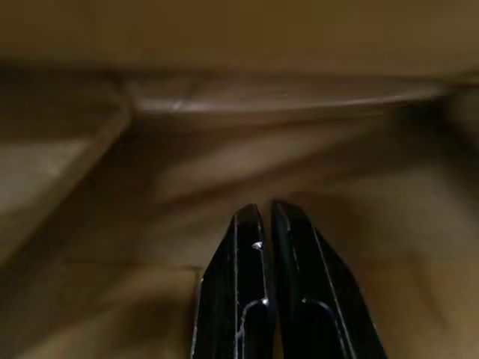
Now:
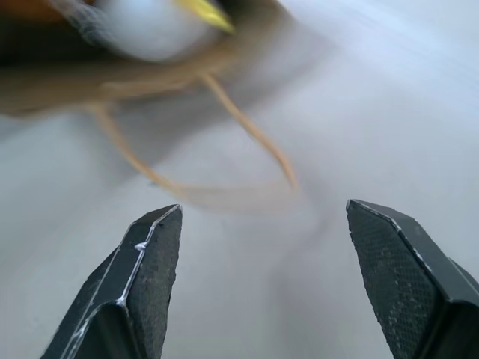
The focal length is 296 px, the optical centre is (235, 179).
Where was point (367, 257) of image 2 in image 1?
on the gripper
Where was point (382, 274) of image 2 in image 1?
on the gripper
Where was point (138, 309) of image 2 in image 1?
on the gripper
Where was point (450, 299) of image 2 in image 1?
on the gripper
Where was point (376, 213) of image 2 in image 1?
on the gripper
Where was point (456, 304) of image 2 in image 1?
on the gripper
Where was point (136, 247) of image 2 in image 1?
on the gripper
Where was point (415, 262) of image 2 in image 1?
on the gripper
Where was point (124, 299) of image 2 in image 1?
on the gripper
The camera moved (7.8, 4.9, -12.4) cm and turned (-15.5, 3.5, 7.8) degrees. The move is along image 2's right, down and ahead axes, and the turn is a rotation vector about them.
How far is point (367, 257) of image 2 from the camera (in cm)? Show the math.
Same point in image 1: it moves with the camera, so can't triangulate
Estimated depth ≈ 8.8 cm
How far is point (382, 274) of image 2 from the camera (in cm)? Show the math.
Same point in image 1: it moves with the camera, so can't triangulate
Estimated depth ≈ 7.8 cm
